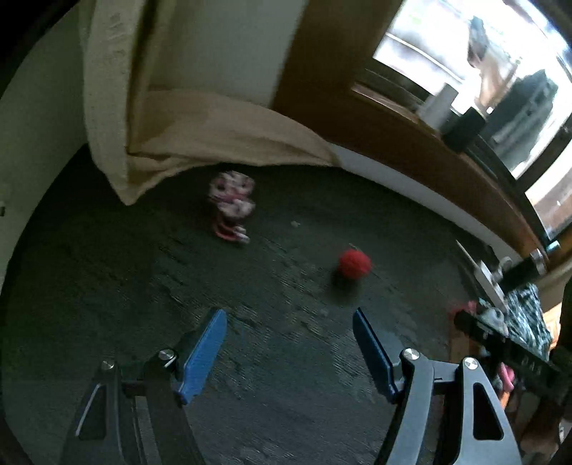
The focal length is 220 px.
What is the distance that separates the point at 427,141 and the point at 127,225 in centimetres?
51.3

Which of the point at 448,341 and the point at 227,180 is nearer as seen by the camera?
the point at 227,180

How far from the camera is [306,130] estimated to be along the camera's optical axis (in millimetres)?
334

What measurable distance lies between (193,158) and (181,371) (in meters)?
0.299

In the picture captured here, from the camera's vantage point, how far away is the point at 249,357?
210 mm

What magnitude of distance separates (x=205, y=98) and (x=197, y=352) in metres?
0.343

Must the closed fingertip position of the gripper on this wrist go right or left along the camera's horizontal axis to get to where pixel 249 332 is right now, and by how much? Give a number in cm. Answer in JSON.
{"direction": "left", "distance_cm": 4.2}

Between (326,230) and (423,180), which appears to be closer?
(326,230)

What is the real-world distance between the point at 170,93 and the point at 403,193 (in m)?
0.502

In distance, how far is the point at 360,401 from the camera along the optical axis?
0.213 meters

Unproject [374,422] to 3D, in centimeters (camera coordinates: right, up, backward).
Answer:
(10.9, -21.9, -20.1)

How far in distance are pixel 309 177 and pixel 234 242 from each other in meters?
0.186

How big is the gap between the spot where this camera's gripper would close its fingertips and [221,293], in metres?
0.130

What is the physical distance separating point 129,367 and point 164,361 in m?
0.018

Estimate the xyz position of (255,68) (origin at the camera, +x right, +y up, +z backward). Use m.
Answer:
(-0.052, 0.283, -0.250)

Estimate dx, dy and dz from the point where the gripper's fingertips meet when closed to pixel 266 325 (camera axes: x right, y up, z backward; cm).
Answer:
(-2.4, -4.8, -10.2)

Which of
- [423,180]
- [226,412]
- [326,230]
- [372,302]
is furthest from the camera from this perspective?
[423,180]

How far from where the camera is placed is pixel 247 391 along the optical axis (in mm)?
192

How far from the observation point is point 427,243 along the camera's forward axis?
0.389 meters

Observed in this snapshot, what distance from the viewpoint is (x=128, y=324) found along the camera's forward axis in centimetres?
18.3

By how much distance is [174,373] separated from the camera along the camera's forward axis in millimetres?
66

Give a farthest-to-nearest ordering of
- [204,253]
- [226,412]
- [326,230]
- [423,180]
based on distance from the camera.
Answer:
[423,180] → [326,230] → [204,253] → [226,412]

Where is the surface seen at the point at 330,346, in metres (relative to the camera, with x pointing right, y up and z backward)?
(0.050, -0.113, -0.241)

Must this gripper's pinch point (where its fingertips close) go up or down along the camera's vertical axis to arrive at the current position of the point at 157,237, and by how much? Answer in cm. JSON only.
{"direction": "up", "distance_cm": 5.2}

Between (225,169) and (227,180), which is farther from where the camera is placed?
(225,169)

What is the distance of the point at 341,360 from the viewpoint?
23.5cm

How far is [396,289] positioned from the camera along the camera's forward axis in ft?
1.012
